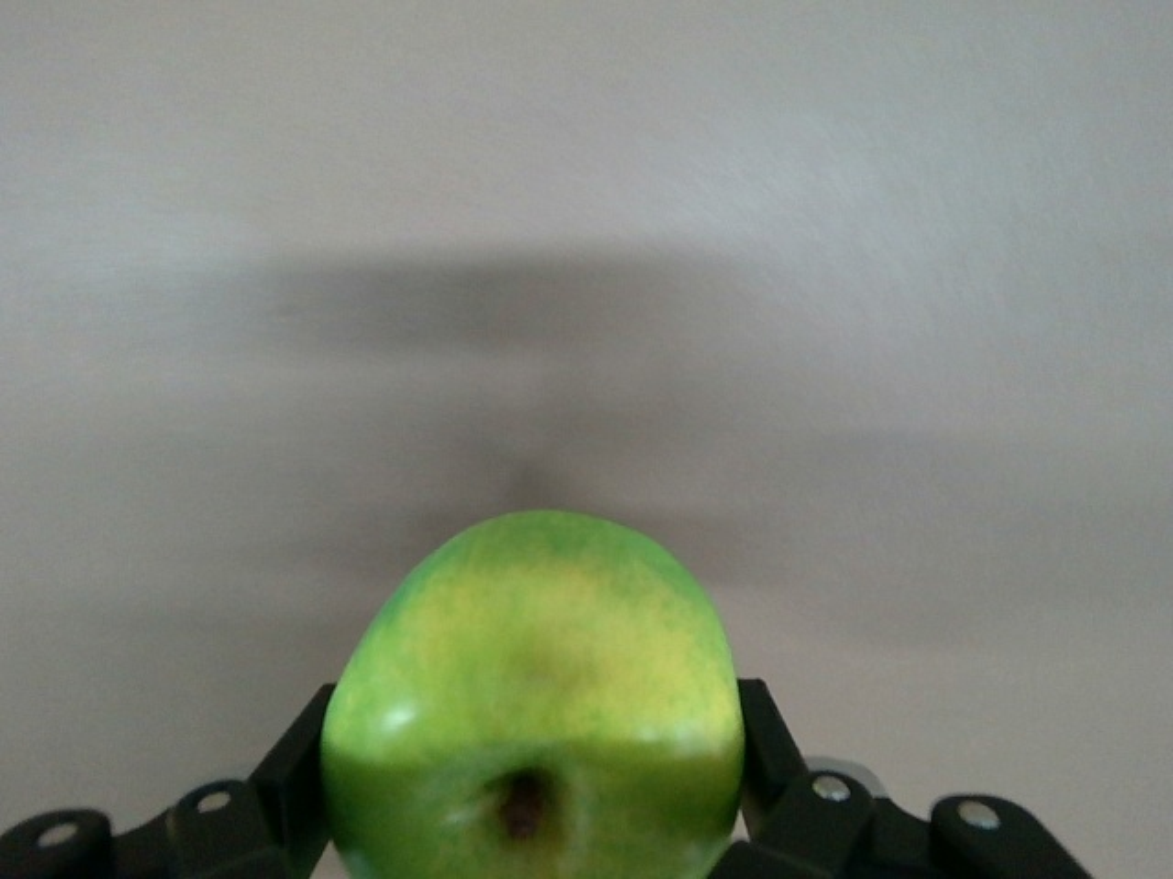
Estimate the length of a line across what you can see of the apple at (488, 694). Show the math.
Real size ≈ 6.9 cm
Edge pixels: (334, 694), (737, 694)
Apparent size = 737 - 334 = 403 px
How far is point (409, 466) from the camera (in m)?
0.259
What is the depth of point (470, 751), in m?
0.108
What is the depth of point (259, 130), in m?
0.234
